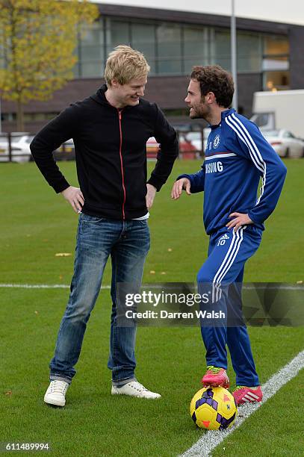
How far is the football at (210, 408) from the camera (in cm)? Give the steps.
Endpoints: (189, 408), (237, 408)
Actual size: about 28.1 cm
Size in pixels = 237 - 189 = 48 px
Focal length: about 900 px
Distance from the camera = focal length * actual size / size in pixels = 900 * 28.1 / 48 = 526.9 cm
